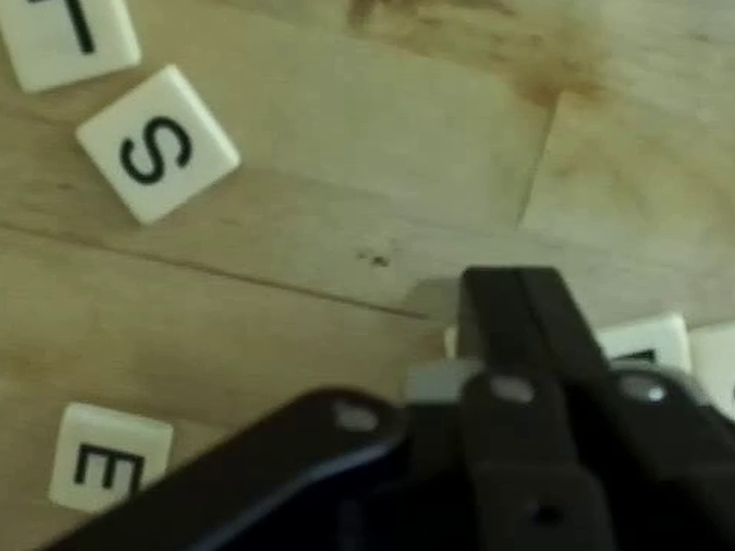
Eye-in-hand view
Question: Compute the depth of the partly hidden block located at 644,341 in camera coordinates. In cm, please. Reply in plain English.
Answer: 18.3 centimeters, roughly.

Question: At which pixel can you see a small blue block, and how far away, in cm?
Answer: I don't see any small blue block in this image.

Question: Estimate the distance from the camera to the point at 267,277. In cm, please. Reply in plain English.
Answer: Approximately 18.1 centimeters.

